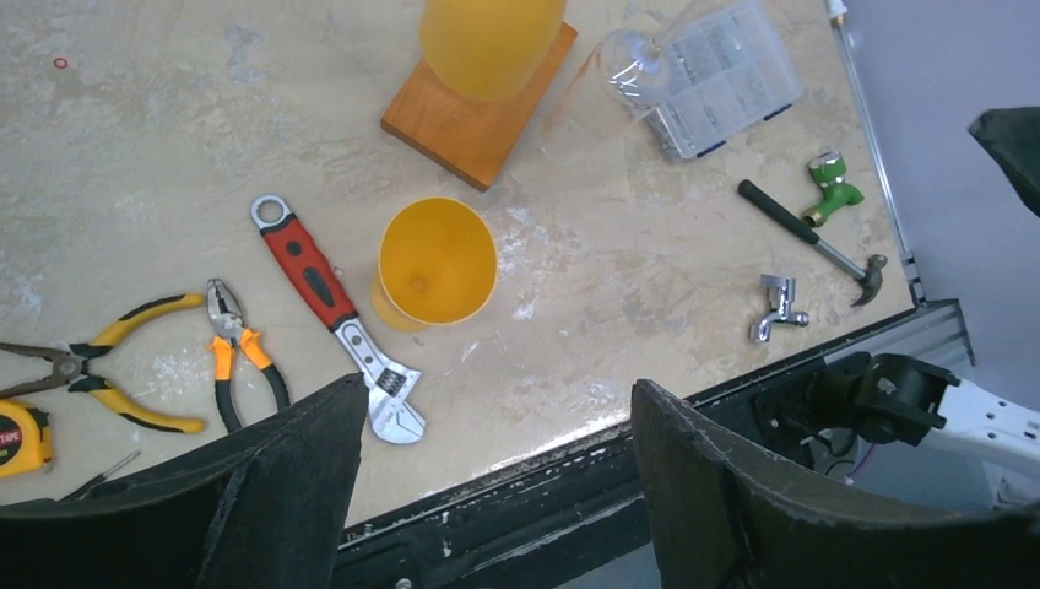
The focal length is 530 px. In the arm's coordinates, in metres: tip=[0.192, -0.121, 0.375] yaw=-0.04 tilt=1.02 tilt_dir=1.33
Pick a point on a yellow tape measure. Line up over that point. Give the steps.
Yellow tape measure: at (27, 450)
Going straight down, the gripper lands at: (396, 377)
Offset right in the picture ≈ -0.262 m
Offset up in the picture ≈ -0.054 m
Picture right, in the arm's axes = (cos(yaw), sin(yaw)) = (cos(-0.04), sin(-0.04)) = (0.999, -0.040)
Picture up, in the arm's axes = (-sin(yaw), cos(yaw)) = (0.040, 0.999)
Move = offset right * picture right + offset up * picture up = -0.262 * (0.999, -0.040) + (-0.054) * (0.040, 0.999) = (-0.264, -0.043) m
New position = tip + move = (0.192, -0.121) + (-0.264, -0.043) = (-0.072, -0.164) m
Distance to move = sqrt((-0.264)^2 + (-0.043)^2) = 0.267 m
Lined up before moving (within 0.02 m)? 0.267 >= 0.02, so no
